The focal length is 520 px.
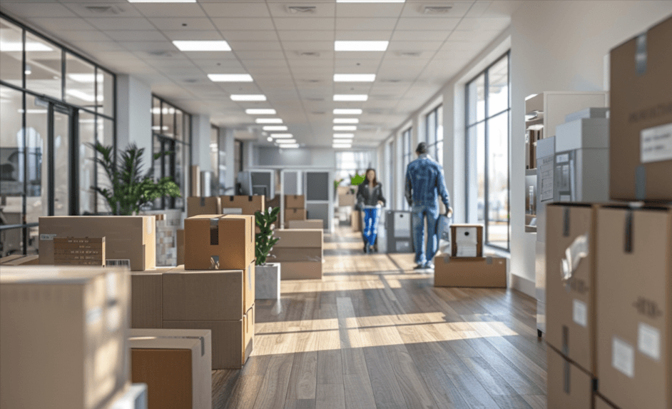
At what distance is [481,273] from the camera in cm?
557

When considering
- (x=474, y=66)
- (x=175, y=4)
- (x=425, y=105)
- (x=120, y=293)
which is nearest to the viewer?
(x=120, y=293)

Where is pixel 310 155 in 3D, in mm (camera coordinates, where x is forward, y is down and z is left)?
(22016, -2076, 1068)

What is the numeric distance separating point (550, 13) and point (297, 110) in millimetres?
7746

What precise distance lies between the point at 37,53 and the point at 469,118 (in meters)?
6.25

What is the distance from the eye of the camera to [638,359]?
1224 millimetres

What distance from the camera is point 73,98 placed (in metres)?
7.07

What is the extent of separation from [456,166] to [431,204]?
2.44 m

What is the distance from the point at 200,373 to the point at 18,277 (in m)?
1.19

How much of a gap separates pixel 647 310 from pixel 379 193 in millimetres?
7887

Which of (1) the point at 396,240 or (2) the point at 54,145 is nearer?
(2) the point at 54,145

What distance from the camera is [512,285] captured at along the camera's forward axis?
5.65 meters

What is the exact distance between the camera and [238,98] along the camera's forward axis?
34.3 ft

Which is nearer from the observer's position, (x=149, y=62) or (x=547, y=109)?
(x=547, y=109)

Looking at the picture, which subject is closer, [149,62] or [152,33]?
[152,33]

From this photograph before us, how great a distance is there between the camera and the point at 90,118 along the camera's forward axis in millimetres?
7602

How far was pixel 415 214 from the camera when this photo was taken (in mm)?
6797

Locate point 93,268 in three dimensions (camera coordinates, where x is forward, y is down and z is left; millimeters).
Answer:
(1112, 135, 516)

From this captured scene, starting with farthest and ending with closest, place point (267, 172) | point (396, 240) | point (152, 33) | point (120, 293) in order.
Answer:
point (267, 172)
point (396, 240)
point (152, 33)
point (120, 293)

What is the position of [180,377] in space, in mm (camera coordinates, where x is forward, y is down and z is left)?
(1964, 650, 586)

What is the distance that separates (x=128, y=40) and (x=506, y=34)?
4.54 meters

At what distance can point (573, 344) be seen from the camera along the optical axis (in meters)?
1.56

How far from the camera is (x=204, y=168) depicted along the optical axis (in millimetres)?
13125
